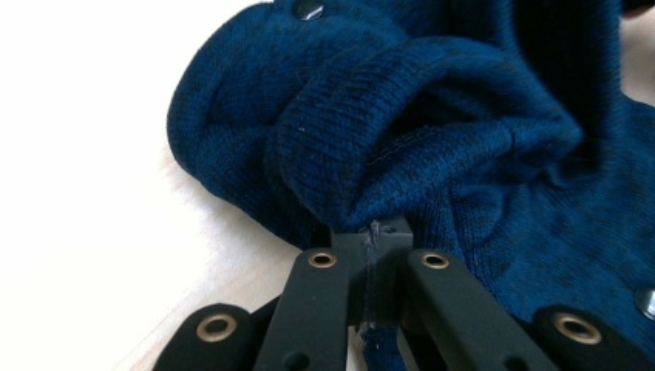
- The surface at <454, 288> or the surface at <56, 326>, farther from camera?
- The surface at <56, 326>
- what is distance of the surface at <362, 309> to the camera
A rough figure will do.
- Around 8 centimeters
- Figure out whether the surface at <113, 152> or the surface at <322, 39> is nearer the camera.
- The surface at <322, 39>
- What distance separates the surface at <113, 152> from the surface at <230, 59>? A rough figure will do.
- Around 7 centimeters
